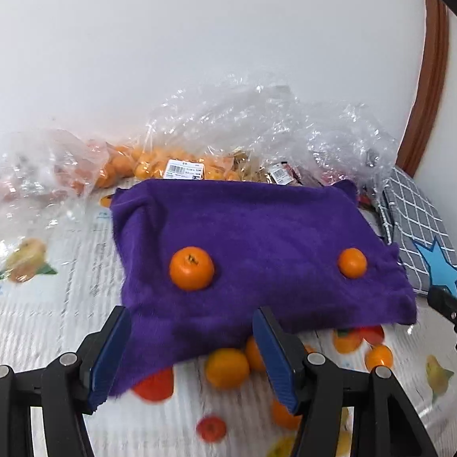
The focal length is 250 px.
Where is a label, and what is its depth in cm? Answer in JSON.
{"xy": [176, 168], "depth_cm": 36.5}
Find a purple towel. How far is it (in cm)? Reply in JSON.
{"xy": [274, 242], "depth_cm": 30.0}
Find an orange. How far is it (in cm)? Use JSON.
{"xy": [227, 364], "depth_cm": 16.9}
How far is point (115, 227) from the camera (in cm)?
25.8
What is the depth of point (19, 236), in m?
0.26
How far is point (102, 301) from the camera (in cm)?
22.5
